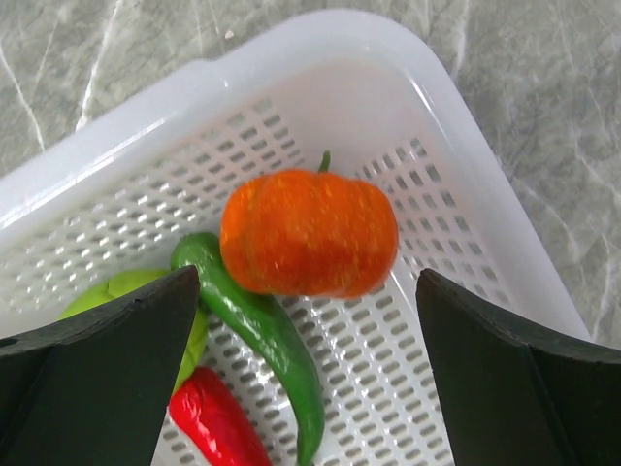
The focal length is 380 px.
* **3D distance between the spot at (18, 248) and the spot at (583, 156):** 28 centimetres
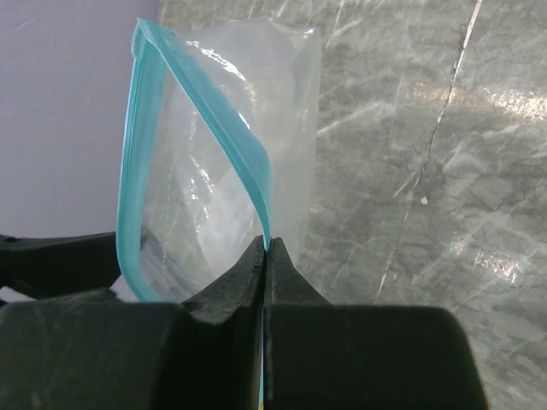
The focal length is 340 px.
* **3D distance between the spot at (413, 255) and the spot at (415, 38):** 15 centimetres
